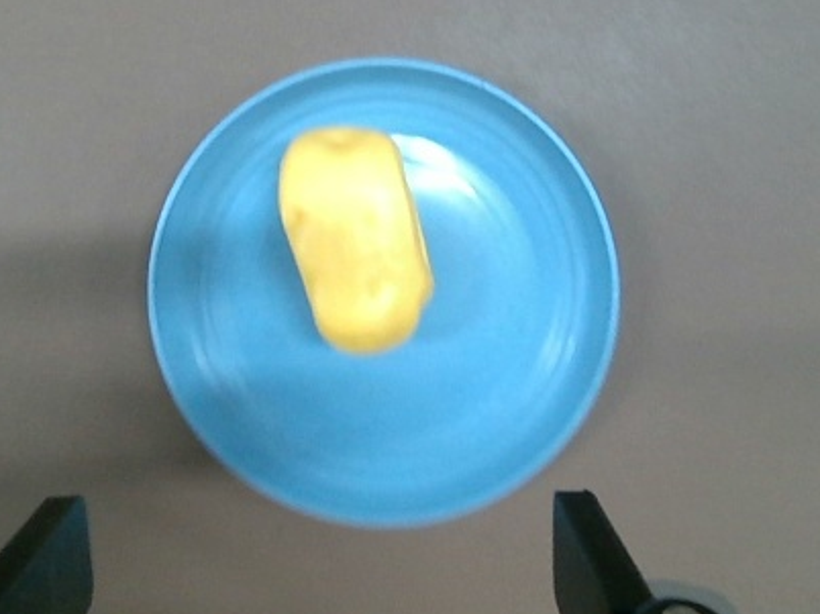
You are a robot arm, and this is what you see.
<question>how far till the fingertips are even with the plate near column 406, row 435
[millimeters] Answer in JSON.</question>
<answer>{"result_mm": 183}</answer>
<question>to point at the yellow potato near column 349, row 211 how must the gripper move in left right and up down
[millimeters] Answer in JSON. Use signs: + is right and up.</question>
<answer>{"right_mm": 3, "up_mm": 48}</answer>
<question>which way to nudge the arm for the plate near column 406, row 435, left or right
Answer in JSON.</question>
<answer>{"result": "right"}</answer>
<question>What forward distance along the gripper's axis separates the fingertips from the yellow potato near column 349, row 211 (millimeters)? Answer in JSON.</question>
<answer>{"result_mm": 142}</answer>
